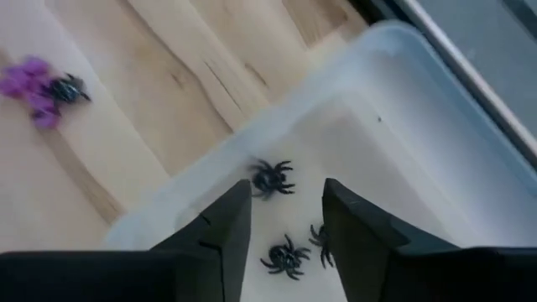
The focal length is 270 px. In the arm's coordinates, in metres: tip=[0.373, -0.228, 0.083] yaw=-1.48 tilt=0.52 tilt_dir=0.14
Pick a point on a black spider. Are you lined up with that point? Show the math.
Black spider: pixel (284, 256)
Spot straight below the gripper: (285, 194)
Offset right in the image ≈ -0.001 m
Offset up in the image ≈ -0.040 m
Image right, in the arm's axes = (cos(yaw), sin(yaw)) = (cos(-1.48), sin(-1.48)) = (0.091, -0.996)
Image up, in the arm's axes = (-sin(yaw), cos(yaw)) = (0.996, 0.091)
Move = offset right × image right + offset up × image up = -0.001 × (0.091, -0.996) + (-0.040) × (0.996, 0.091) = (-0.040, -0.003) m
Target = tip + move = (0.373, -0.228) + (-0.040, -0.003) = (0.333, -0.231) m
Distance to move = √((-0.040)² + (-0.003)²) = 0.040 m
Lined up (within 0.02 m)? 0.040 ≥ 0.02, so no
